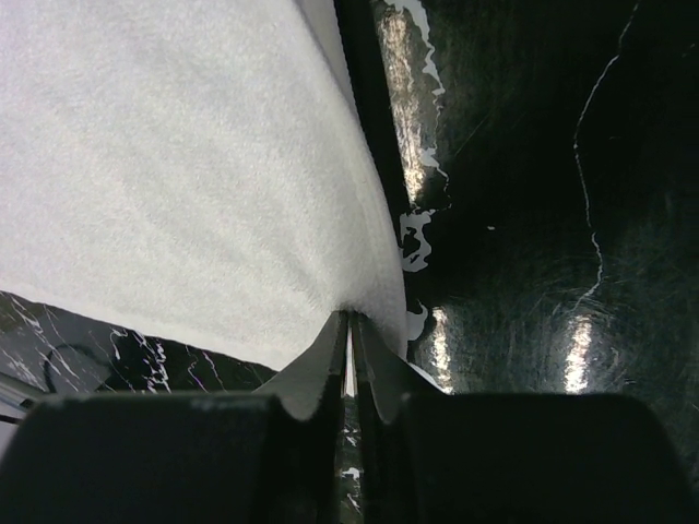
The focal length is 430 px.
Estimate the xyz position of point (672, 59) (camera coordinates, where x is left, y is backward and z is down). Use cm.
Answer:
(-5.6, -7.4, -3.6)

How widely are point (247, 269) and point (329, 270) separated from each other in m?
0.036

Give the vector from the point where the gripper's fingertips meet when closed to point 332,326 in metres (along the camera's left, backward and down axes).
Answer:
(0.005, 0.021, -0.001)

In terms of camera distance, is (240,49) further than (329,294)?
No

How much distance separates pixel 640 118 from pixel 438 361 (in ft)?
0.309

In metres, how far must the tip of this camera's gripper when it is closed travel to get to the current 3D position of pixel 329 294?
0.016

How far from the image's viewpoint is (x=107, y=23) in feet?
0.373

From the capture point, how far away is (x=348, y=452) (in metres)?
0.220

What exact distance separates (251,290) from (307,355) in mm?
63

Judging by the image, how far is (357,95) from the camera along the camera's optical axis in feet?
0.339

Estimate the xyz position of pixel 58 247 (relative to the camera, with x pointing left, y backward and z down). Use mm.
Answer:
(143, -205, -9)

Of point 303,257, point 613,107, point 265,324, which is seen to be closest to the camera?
point 613,107

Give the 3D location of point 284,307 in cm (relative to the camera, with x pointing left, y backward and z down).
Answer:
(2.5, -15.6, 1.5)

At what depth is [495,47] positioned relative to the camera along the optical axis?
85 millimetres

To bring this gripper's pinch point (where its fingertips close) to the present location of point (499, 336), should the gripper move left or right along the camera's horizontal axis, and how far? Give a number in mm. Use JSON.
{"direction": "right", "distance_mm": 46}

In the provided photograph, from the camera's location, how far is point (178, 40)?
4.21 inches

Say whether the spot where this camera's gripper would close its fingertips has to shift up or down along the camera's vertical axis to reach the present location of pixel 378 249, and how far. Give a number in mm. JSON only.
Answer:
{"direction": "up", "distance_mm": 24}

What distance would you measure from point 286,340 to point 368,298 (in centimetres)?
5.2

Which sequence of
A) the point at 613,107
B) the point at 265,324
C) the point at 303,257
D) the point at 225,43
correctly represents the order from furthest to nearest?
the point at 265,324 → the point at 303,257 → the point at 225,43 → the point at 613,107

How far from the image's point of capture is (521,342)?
0.126 metres

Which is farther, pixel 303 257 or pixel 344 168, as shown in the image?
pixel 303 257

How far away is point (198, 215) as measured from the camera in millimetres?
146

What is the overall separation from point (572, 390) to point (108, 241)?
18.6 centimetres

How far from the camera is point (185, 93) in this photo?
0.117m

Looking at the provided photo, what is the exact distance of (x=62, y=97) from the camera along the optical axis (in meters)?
0.140

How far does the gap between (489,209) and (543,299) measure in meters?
0.030
